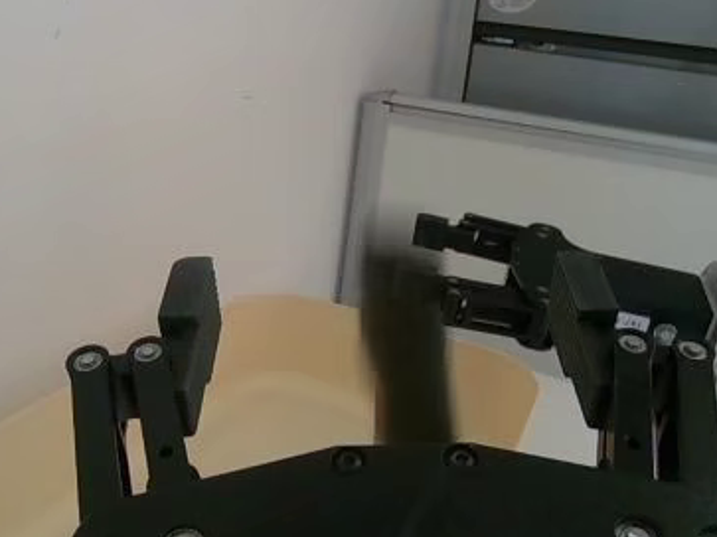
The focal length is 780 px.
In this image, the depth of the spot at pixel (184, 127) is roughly 610 mm.
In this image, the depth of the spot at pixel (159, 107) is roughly 571 mm.
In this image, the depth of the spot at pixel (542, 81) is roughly 1227 mm.
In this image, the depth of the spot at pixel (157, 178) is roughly 595 mm.
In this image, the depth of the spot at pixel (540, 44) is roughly 1211 mm.
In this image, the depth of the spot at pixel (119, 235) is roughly 570 mm.
